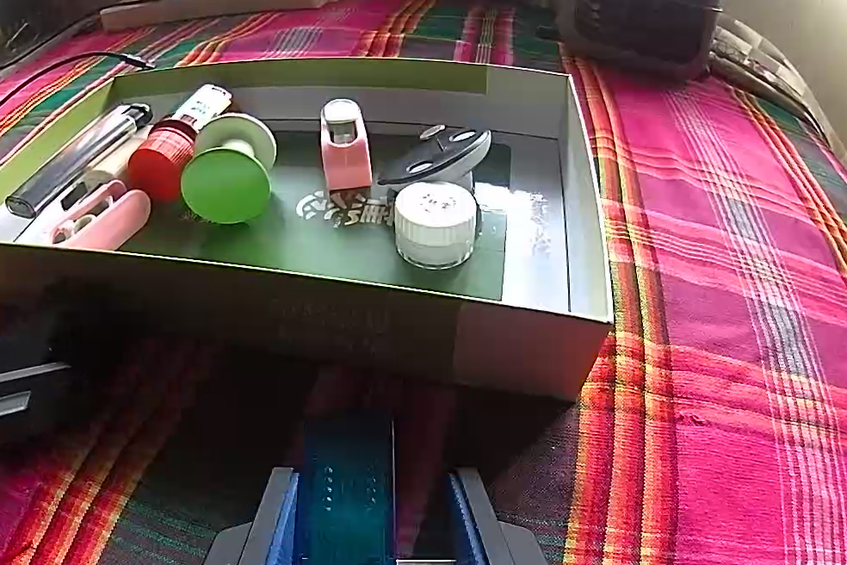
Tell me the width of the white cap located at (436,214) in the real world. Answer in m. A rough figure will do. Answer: roughly 0.03 m
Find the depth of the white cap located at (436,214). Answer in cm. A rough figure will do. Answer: Estimated at 17 cm.
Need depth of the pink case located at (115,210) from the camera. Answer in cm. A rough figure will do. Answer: It's about 18 cm away.
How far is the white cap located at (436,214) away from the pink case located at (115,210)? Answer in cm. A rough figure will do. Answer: Approximately 12 cm.
